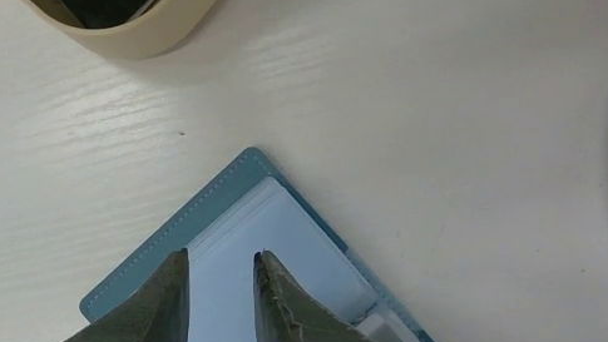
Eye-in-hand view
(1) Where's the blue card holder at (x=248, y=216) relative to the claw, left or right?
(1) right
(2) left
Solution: (1) right
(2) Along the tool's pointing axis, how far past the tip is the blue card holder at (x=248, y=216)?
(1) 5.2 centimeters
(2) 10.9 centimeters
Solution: (1) 5.2 centimeters
